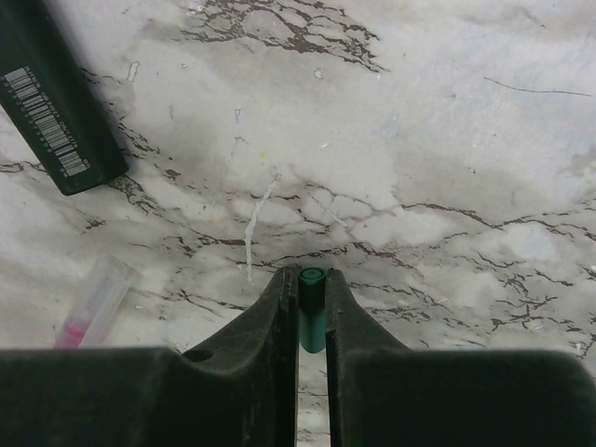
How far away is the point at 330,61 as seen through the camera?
0.13 meters

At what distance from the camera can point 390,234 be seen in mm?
144

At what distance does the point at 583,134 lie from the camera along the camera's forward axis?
0.415 feet

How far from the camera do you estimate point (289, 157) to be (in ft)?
0.45

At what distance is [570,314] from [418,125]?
0.320 feet

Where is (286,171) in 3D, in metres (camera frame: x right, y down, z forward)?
(-0.004, -0.018, 0.139)

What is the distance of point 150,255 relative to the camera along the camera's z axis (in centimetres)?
15.5

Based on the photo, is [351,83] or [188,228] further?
[188,228]

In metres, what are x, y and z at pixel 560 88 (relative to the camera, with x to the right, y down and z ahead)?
(0.084, -0.043, 0.123)

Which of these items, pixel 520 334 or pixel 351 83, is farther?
pixel 520 334

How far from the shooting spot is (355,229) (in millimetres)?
145

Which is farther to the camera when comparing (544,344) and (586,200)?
(544,344)

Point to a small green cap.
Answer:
[311,321]

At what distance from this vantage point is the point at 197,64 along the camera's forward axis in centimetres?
13.0

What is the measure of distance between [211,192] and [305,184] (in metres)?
0.03

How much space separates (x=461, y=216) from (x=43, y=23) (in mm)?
143

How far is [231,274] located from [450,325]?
88 mm

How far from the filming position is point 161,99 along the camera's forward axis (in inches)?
5.29
